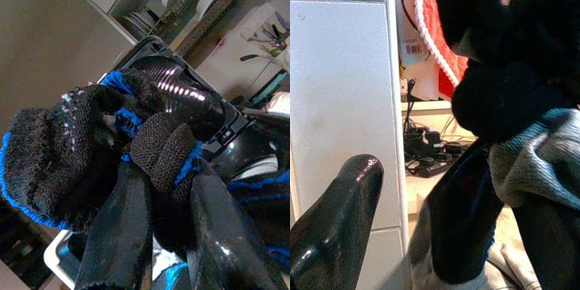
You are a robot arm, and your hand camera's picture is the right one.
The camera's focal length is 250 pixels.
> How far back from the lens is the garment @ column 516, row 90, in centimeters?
7.5 centimeters
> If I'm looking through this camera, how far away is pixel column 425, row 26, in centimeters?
42.7 centimeters
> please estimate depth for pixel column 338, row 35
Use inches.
9.9 inches
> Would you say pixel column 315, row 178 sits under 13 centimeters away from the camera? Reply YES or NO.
NO
